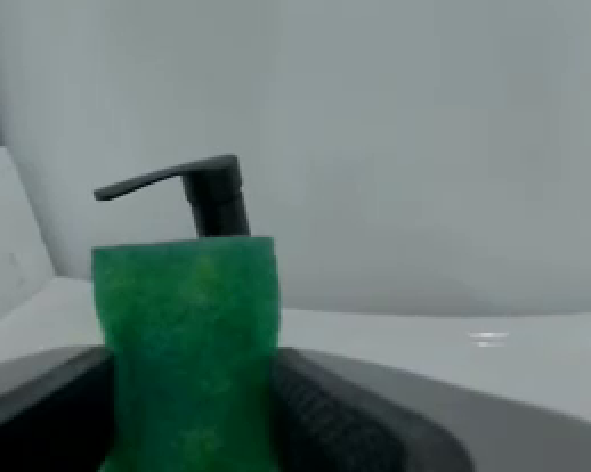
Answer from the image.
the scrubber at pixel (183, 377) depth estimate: 0.09 meters
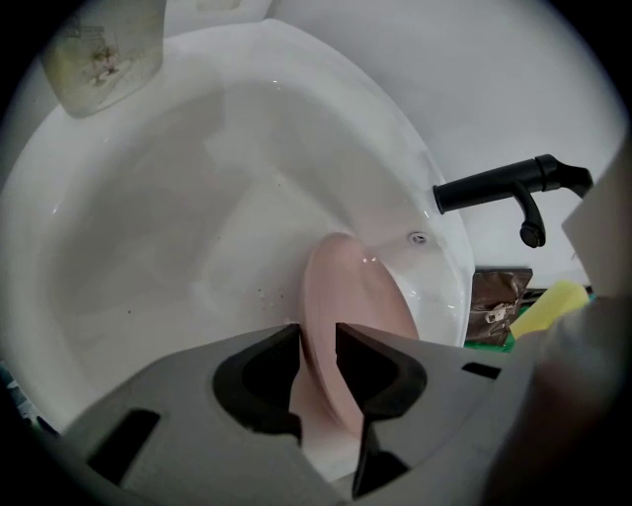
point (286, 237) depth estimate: 0.18 meters
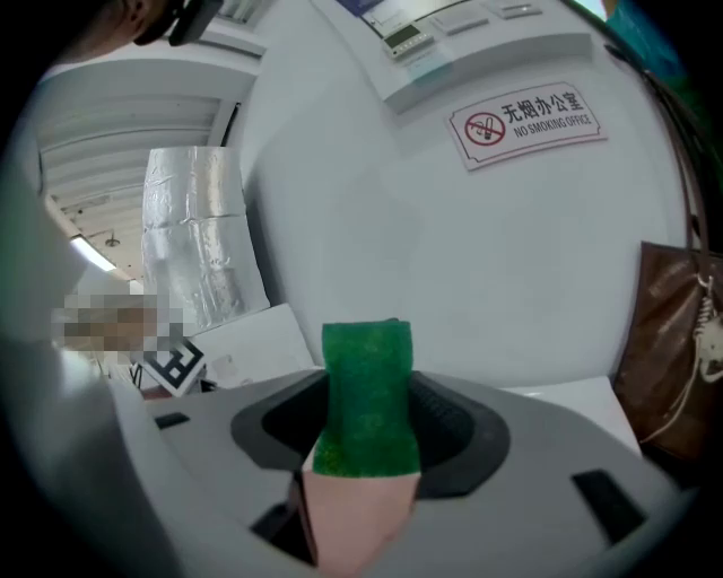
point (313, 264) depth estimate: 0.48 meters
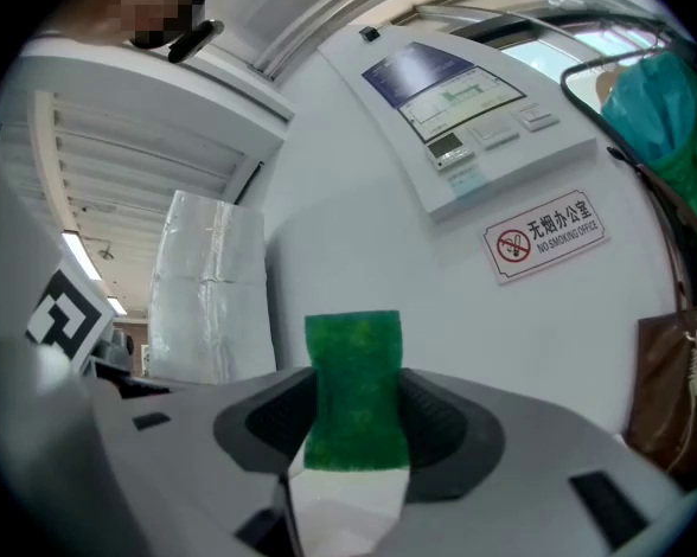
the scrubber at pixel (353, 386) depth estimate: 0.10 meters
